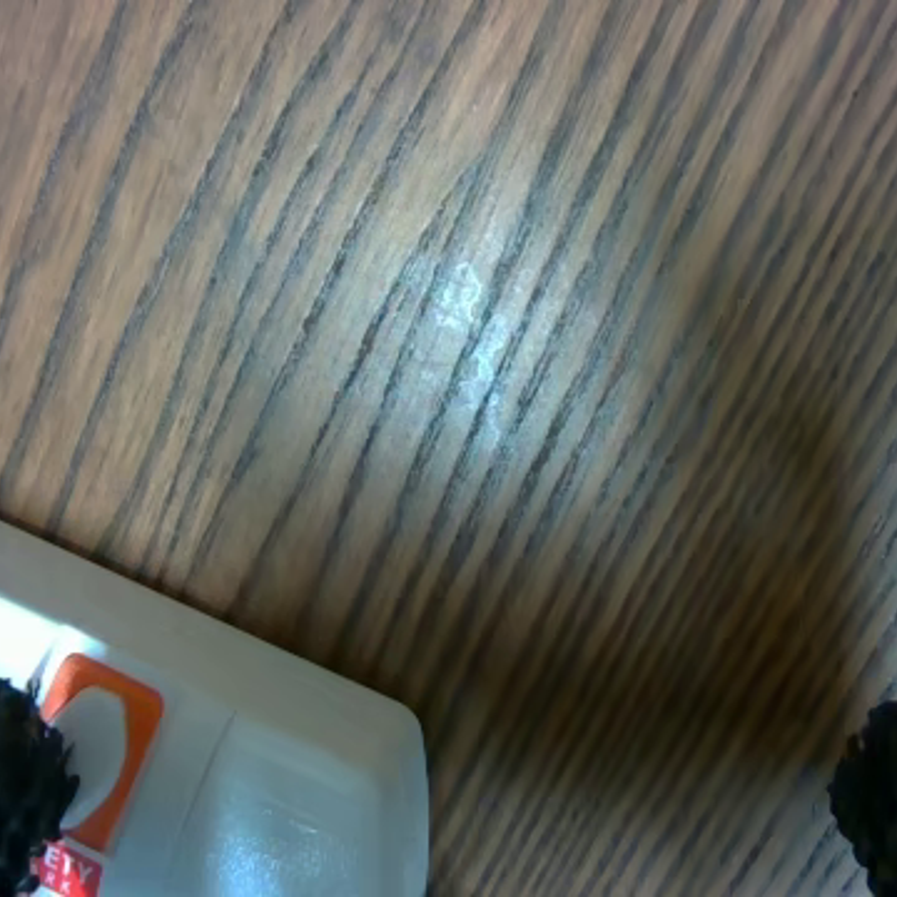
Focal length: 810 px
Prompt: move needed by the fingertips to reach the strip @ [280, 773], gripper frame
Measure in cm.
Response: left by 2.3 centimeters / down by 0.7 centimeters / forward by 0.2 centimeters

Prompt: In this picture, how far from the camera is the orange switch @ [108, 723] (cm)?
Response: 10.3 centimeters

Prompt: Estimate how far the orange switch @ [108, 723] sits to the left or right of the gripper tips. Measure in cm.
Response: left by 4.6 centimeters

